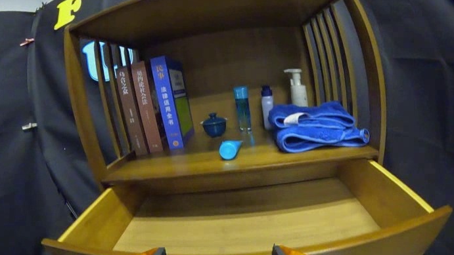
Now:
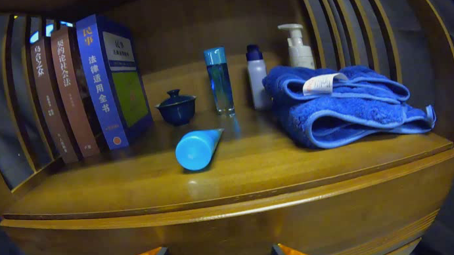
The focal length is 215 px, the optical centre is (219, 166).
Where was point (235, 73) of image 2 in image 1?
[253, 104]
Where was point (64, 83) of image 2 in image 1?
[142, 102]
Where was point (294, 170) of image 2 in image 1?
[275, 160]
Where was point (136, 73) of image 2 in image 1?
[186, 97]
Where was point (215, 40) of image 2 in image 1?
[242, 76]
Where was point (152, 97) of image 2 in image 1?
[196, 116]
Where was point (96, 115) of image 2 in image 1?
[163, 125]
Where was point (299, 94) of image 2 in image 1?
[282, 124]
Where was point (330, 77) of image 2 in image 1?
[298, 115]
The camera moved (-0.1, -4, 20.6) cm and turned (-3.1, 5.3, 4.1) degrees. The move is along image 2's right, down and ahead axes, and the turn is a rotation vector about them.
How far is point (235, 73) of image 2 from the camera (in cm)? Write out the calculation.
In image 1: (253, 104)
Lens distortion: too large to triangulate
Depth: about 42.3 cm
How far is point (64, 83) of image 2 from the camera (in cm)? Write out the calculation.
In image 1: (142, 102)
Lens distortion: too large to triangulate
Depth: about 25.2 cm
